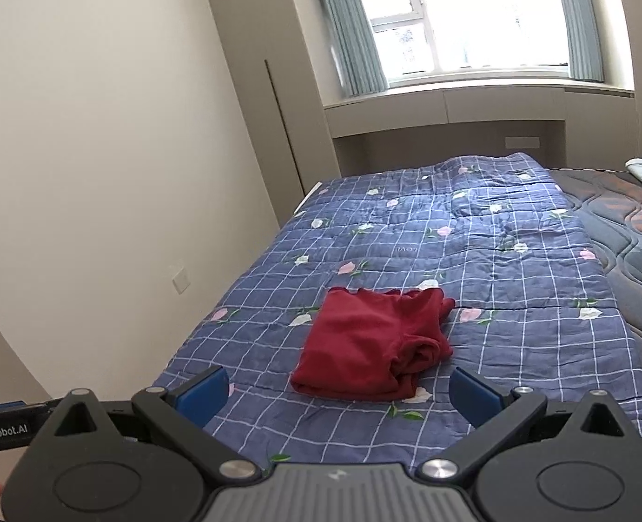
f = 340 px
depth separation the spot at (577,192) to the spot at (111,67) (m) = 0.2
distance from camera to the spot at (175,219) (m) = 1.7
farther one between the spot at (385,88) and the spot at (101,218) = spot at (385,88)
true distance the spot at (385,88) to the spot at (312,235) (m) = 1.5
